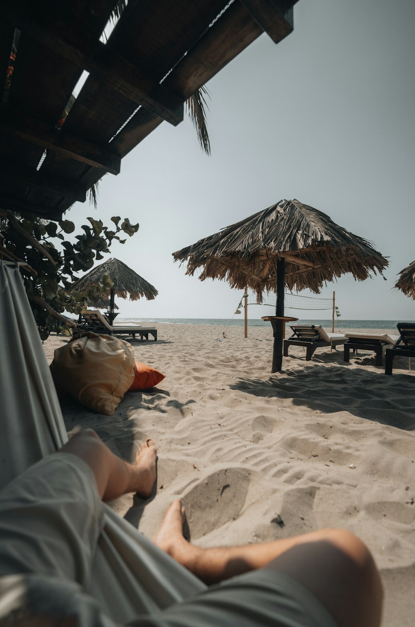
[INFO] depth to the weathered wood plank near (99, 61): 7 feet
